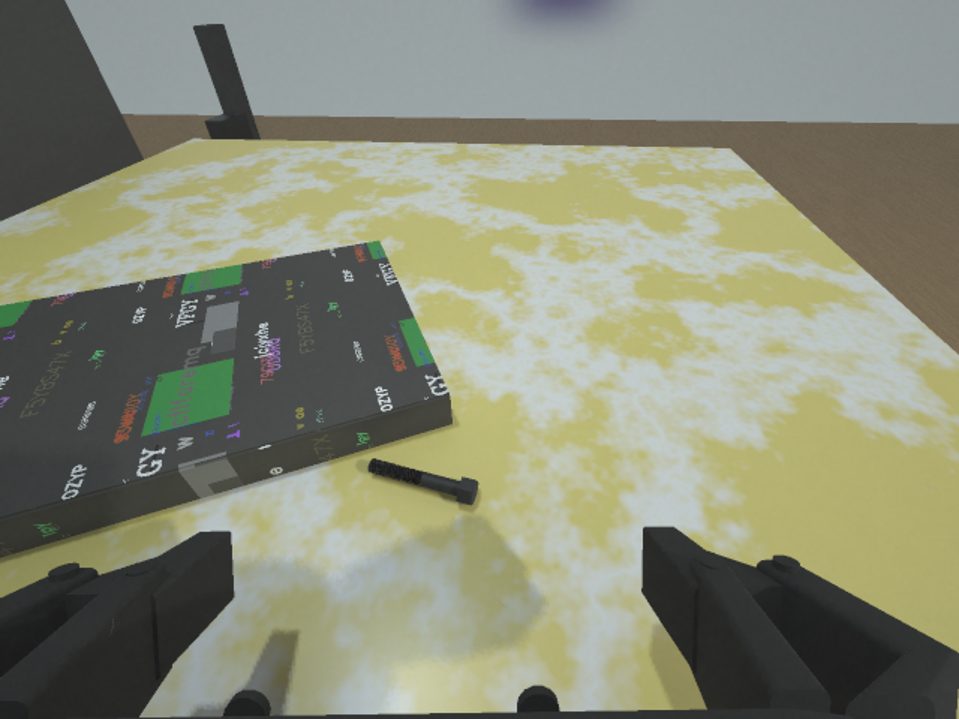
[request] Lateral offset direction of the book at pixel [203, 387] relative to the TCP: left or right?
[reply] Left.
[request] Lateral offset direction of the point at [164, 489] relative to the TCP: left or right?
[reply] Left.
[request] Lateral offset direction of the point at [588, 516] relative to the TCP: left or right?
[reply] Right.
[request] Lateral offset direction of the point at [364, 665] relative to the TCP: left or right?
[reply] Left.
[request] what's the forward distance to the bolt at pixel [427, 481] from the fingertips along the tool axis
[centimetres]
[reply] 5.6 cm.
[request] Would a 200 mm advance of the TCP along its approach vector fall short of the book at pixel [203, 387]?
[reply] No.
